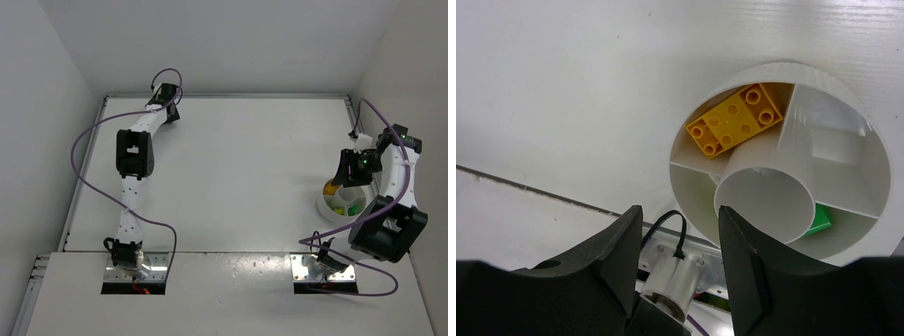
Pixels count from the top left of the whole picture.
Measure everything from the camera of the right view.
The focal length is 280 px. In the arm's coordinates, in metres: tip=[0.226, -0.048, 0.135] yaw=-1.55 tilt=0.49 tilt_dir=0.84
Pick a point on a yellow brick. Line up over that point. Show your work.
Yellow brick: pixel (736, 119)
Going straight down, the gripper lands at: (716, 152)
Gap right in the image ≈ 0.013 m
Gap up in the image ≈ 0.028 m
Image right, in the arm's axes = (cos(yaw), sin(yaw)) = (cos(-1.55), sin(-1.55)) = (0.021, -1.000)
Image up, in the arm's axes = (-sin(yaw), cos(yaw)) = (1.000, 0.021)
Move = gap right × image right + gap up × image up = 0.013 × (0.021, -1.000) + 0.028 × (1.000, 0.021) = (0.028, -0.012) m
Target = tip + move = (0.226, -0.048) + (0.028, -0.012) = (0.254, -0.060) m
Length of the move = √(0.028² + (-0.012)²) = 0.030 m
Already lined up (within 0.02 m)? 0.030 ≥ 0.02, so no
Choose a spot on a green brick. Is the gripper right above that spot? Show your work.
Green brick: pixel (820, 219)
Going straight down, the gripper lands at: (716, 152)
Gap right in the image ≈ 0.085 m
Gap up in the image ≈ -0.049 m
Image right, in the arm's axes = (cos(yaw), sin(yaw)) = (cos(-1.55), sin(-1.55)) = (0.021, -1.000)
Image up, in the arm's axes = (-sin(yaw), cos(yaw)) = (1.000, 0.021)
Move = gap right × image right + gap up × image up = 0.085 × (0.021, -1.000) + (-0.049) × (1.000, 0.021) = (-0.047, -0.086) m
Target = tip + move = (0.226, -0.048) + (-0.047, -0.086) = (0.179, -0.134) m
Length of the move = √((-0.047)² + (-0.086)²) = 0.098 m
Lined up (within 0.02 m)? 0.098 ≥ 0.02, so no
